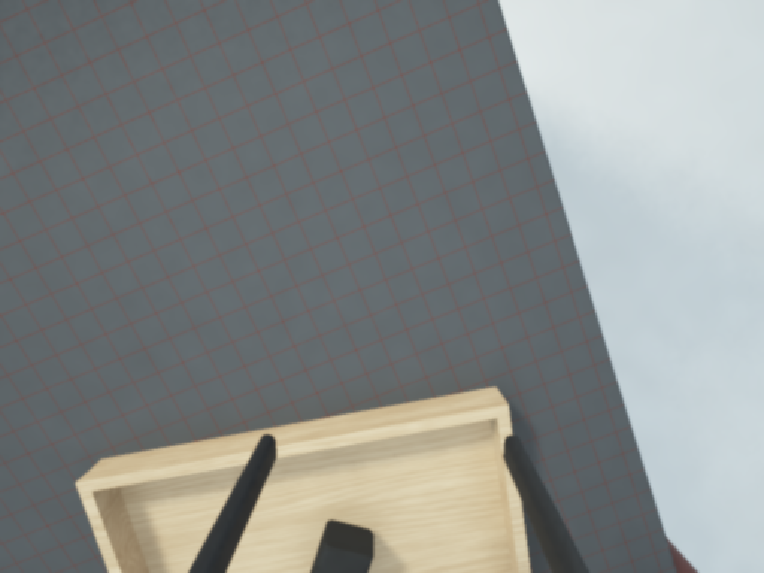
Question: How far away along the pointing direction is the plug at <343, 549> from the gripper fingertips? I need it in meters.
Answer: 0.076 meters or so.

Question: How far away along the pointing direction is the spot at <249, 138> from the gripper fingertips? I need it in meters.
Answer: 0.108 meters or so.

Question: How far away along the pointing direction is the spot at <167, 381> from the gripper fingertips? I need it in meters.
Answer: 0.099 meters or so.

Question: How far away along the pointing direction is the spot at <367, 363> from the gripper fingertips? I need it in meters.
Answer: 0.106 meters or so.

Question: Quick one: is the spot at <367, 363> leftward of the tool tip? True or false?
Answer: True

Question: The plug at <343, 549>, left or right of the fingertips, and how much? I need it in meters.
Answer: Best guess: 0.026 meters left.

